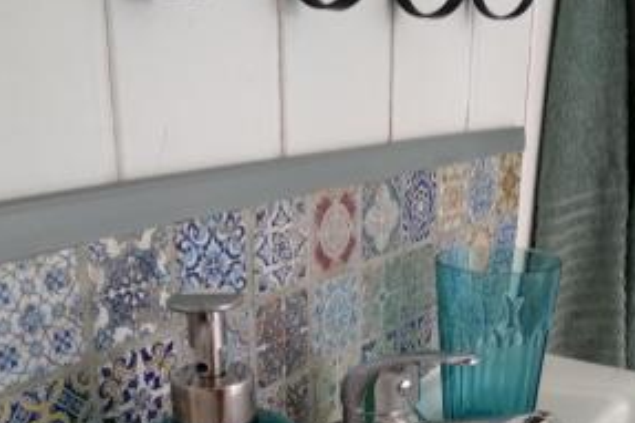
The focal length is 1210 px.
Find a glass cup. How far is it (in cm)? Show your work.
Position in the image: (494, 326)
Edges: (487, 417), (501, 249)
Span in pixels = √((501 − 487)² + (417 − 249)²) = 169 px
True span ≈ 10.7 cm
Depth = focal length × true span ÷ span in pixels = 1210 × 10.7 ÷ 169 = 76.6 cm
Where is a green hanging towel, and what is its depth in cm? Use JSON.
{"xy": [589, 133], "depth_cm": 96.3}
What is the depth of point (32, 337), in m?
0.54
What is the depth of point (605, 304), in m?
1.01
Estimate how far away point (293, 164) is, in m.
0.65
